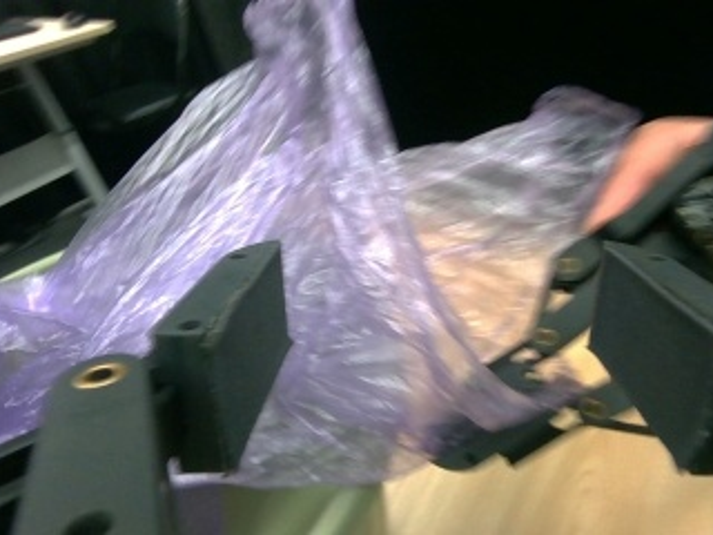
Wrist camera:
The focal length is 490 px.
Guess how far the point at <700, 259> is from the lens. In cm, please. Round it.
13
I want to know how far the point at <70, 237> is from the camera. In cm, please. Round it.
201
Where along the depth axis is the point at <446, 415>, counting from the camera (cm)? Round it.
15
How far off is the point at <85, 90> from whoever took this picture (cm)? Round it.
204
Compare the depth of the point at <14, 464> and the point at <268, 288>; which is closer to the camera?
point at <14, 464>
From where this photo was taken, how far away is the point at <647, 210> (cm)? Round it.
14
